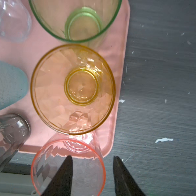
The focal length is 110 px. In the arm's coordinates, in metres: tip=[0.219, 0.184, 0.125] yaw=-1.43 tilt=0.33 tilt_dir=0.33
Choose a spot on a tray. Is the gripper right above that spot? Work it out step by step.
Tray: at (120, 50)
Going straight down, the gripper lands at: (96, 118)
Offset right in the picture ≈ 0.039 m
Offset up in the picture ≈ 0.113 m
Picture right, in the arm's axes = (cos(yaw), sin(yaw)) = (cos(-1.43), sin(-1.43)) = (0.140, -0.990)
Picture up, in the arm's axes = (-sin(yaw), cos(yaw)) = (0.990, 0.140)
Move = offset right · picture right + offset up · picture up = 0.039 · (0.140, -0.990) + 0.113 · (0.990, 0.140) = (0.117, -0.023) m
Target = tip + move = (0.219, 0.184) + (0.117, -0.023) = (0.336, 0.161) m
Length of the move = √(0.117² + (-0.023)²) = 0.119 m
Lined up (within 0.02 m)? 0.119 ≥ 0.02, so no
